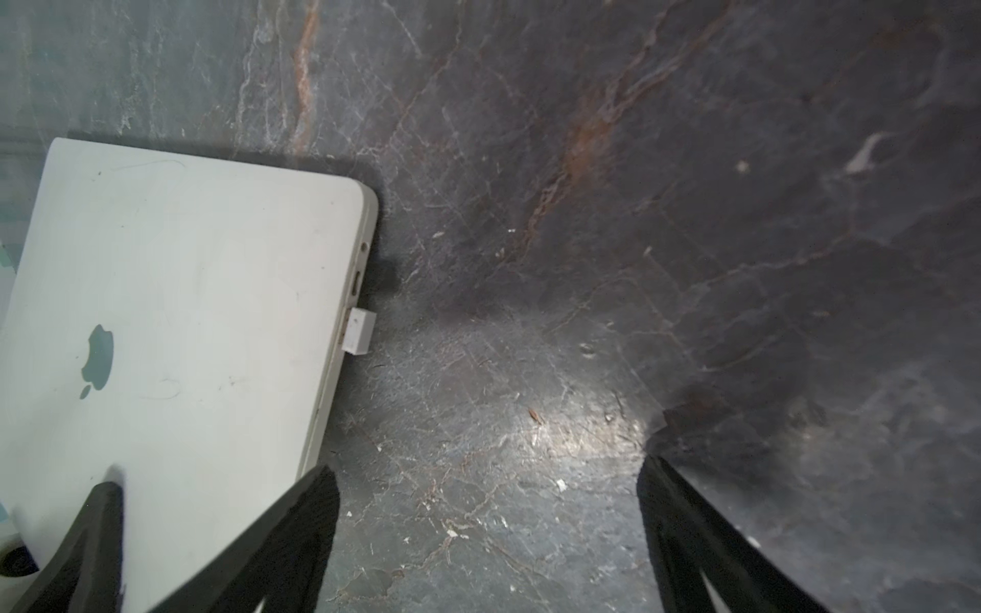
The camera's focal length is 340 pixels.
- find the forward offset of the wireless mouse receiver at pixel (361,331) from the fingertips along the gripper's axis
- Roughly 2.0in
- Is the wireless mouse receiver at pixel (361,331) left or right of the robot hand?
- Left
